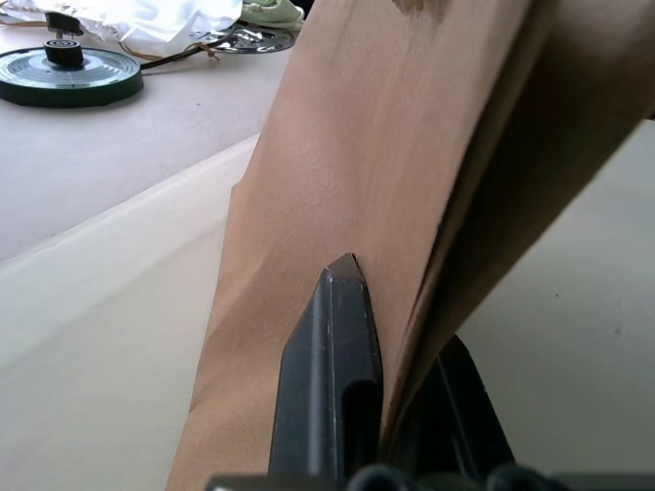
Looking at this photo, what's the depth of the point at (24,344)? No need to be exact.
From the viewpoint of this photo, the point at (24,344) is 15 cm away.
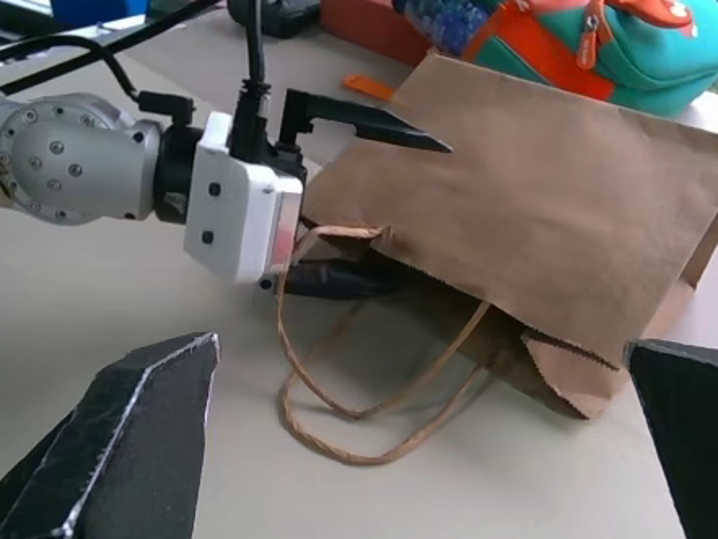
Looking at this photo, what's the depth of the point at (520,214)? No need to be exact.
From the viewpoint of this photo, the point at (520,214) is 33 cm away.
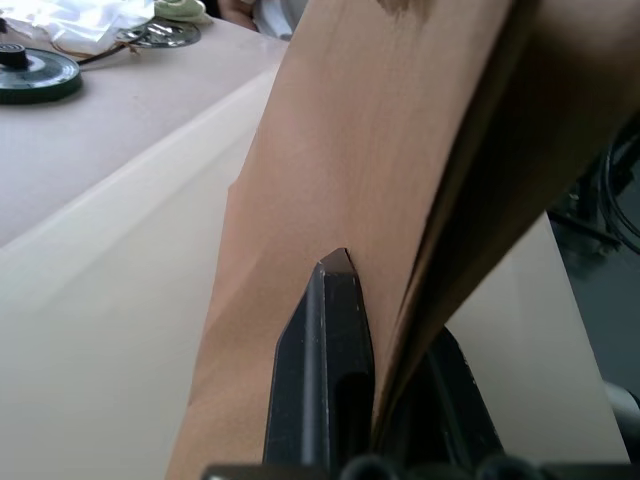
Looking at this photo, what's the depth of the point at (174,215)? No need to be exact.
From the viewpoint of this photo, the point at (174,215) is 29 cm away.
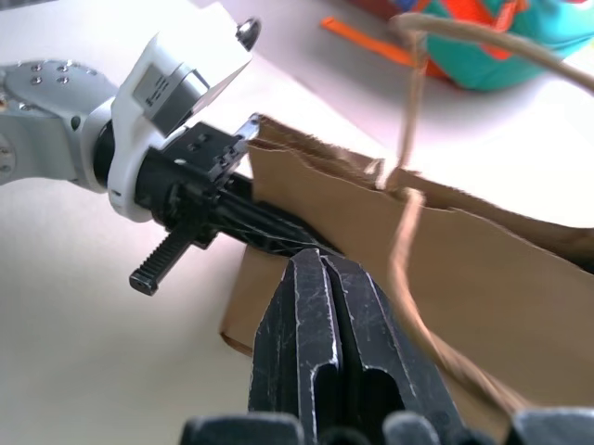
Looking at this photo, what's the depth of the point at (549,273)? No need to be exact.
From the viewpoint of this photo, the point at (549,273) is 13 cm away.
